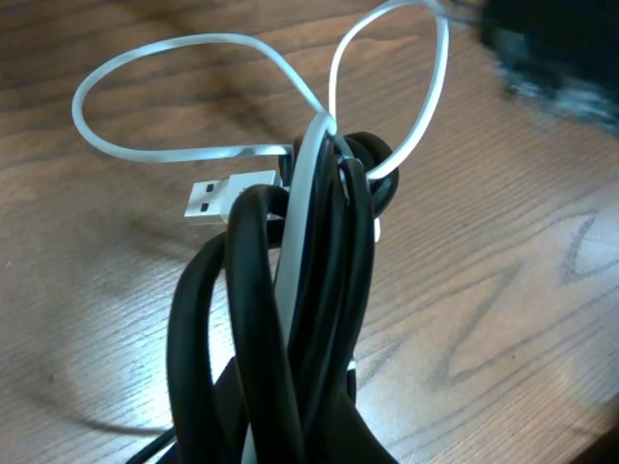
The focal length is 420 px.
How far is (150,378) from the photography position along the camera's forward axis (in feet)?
0.751

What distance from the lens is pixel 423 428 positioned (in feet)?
1.012

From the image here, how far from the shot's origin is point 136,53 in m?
0.210

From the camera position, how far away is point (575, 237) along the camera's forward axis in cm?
34.9

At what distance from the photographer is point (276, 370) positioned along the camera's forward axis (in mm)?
66

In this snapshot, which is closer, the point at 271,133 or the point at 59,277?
the point at 59,277

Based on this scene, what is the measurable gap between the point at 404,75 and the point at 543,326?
0.227 m

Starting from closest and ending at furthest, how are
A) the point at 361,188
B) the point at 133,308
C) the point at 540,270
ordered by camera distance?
the point at 361,188, the point at 133,308, the point at 540,270

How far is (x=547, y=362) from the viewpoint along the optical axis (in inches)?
13.82

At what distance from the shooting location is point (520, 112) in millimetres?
314

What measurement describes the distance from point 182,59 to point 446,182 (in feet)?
0.615

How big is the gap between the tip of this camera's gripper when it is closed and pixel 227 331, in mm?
157

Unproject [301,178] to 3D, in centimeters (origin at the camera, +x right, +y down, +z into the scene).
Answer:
(-0.2, -1.2, 9.5)

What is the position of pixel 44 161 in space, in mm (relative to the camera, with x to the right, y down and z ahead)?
(-132, -35, 198)

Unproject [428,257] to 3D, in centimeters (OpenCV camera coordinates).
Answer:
(8.1, 1.7, 29.5)

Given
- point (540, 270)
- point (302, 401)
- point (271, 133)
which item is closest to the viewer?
point (302, 401)

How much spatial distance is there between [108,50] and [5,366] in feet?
0.555

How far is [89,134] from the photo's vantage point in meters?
0.205

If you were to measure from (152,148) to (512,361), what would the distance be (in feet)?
1.000

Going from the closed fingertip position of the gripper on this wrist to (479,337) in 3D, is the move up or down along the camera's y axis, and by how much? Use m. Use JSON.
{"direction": "down", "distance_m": 0.044}

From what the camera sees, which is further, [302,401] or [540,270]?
[540,270]

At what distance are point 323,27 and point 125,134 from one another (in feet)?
0.428

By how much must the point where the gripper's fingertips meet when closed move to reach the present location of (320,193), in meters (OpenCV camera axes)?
(0.010, -0.042, 0.000)

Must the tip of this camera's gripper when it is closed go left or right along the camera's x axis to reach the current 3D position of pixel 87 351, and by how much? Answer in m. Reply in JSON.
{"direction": "left", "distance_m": 0.111}

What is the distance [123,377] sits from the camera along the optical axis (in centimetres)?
22.3

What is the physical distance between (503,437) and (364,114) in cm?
27.5

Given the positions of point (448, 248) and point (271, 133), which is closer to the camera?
point (271, 133)
